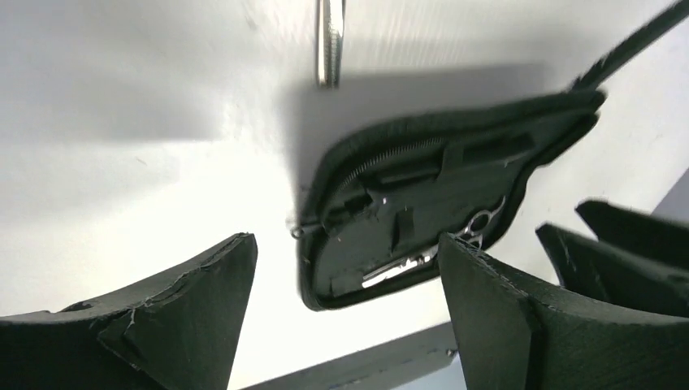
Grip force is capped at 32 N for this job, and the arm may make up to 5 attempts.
How far is the spot located at (634, 41) beyond where the jaws currently end, along the gripper axis? Answer: 0.210 m.
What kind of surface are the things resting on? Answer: They are resting on a smooth, white, slightly shiny surface.
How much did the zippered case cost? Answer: Can't tell from the photo.
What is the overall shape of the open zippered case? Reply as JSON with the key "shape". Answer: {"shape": "rectangle with rounded corners"}
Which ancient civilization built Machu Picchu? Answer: The Inca
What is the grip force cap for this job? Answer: 32 N
